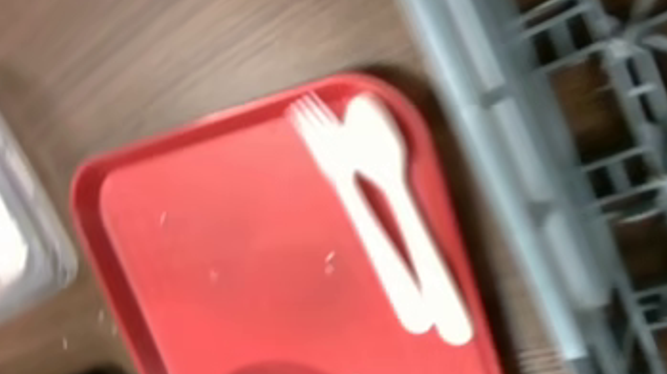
| the spot at pixel (568, 340) or the spot at pixel (289, 336) nearer camera | spot at pixel (568, 340) |
| the spot at pixel (56, 23) or the spot at pixel (608, 109) nearer camera | spot at pixel (608, 109) |
| depth reading for the spot at pixel (346, 313) (mm) | 407 |
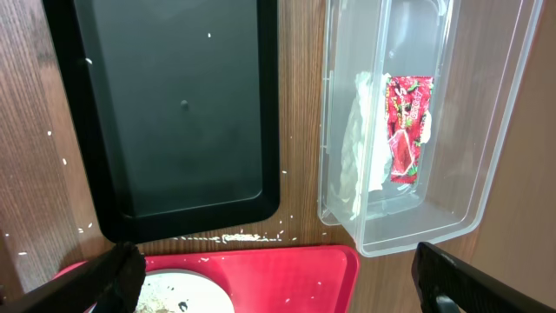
| the spot at pixel (40, 289) or the spot at pixel (378, 282) nearer camera | spot at pixel (40, 289) |
| the spot at pixel (526, 43) or the spot at pixel (420, 45) nearer camera | spot at pixel (526, 43) |
| depth reading for the spot at pixel (387, 157) (mm) | 360 |
